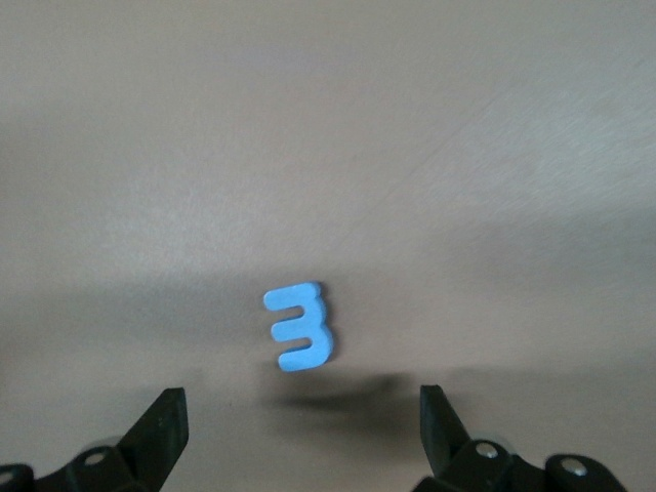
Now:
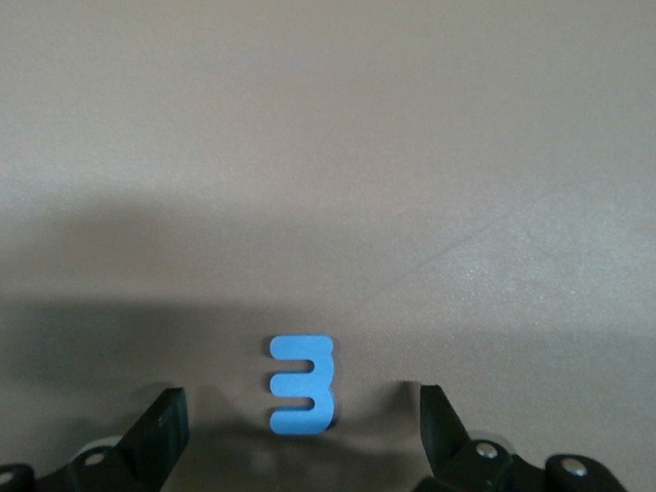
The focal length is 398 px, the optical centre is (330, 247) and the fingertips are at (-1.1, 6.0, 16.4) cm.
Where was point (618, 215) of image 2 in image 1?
[574, 100]
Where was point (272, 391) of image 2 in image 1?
[274, 338]
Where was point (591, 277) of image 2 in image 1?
[553, 172]
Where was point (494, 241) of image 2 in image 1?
[450, 159]
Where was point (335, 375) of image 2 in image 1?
[325, 314]
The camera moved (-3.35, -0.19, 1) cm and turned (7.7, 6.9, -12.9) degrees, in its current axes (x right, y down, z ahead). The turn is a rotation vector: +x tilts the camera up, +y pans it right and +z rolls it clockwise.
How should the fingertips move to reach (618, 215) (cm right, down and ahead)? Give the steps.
In image 1: (574, 100)
Lens distortion: small
With the camera's turn undone = (574, 100) rotated by (-7.7, -6.9, 12.9) degrees = (525, 212)
Shift in x = 525 − 618 = -93 px
Pixels from centre = 525 − 330 = 195 px
Depth = (focal length × move right − pixels from centre × move ahead) / shift = (398 × (-3.35) − 195 × 1) / (-93) = (-1333.3 − 195) / (-93) = -1528.3 / (-93) = 16.4 cm
Right of the camera ≈ 12.1 cm
Down from the camera ≈ -1.3 cm
Offset = (right, down, depth) − fingertips = (12.1, -1.3, 16.4) − (-1.1, 6.0, 16.4) = (13.2, -7.3, 0.0) cm
Between the fingers? no
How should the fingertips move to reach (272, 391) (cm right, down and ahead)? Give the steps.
In image 1: (274, 338)
Lens distortion: small
With the camera's turn undone = (274, 338) rotated by (-7.7, -6.9, 12.9) degrees = (194, 378)
Shift in x = 194 − 272 = -78 px
Pixels from centre = 194 − 330 = -136 px
Depth = (focal length × move right − pixels from centre × move ahead) / shift = (398 × (-3.35) − (-136) × 1) / (-78) = (-1333.3 − (-136)) / (-78) = -1197.3 / (-78) = 15.3 cm
Right of the camera = (x − centre x) × depth / focal length = (272 − 330) × 15.3 / 398 = -2.2 cm
Down from the camera = (y − centre y) × depth / focal length = (391 − 247) × 15.3 / 398 = 5.5 cm
Offset = (right, down, depth) − fingertips = (-2.2, 5.5, 15.3) − (-1.1, 6.0, 16.4) = (-1.1, -0.5, -1.1) cm
Between the fingers? yes
